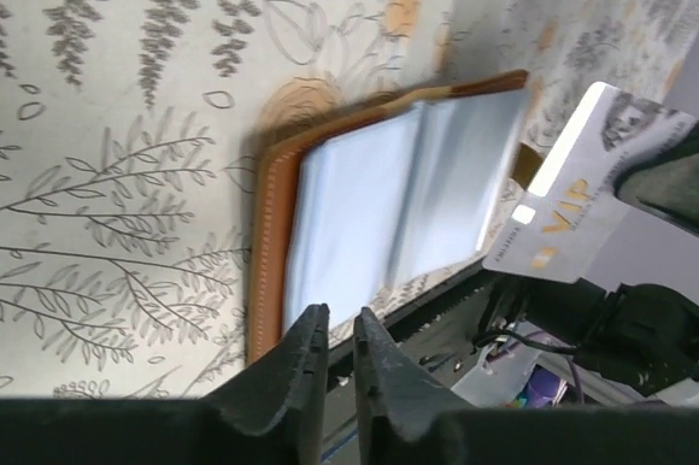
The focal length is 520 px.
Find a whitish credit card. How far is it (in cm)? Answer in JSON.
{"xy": [622, 129], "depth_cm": 19.3}
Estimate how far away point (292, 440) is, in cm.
7.2
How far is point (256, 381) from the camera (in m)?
0.089
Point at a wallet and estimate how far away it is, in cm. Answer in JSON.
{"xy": [277, 183], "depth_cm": 15.5}
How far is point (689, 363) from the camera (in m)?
0.408
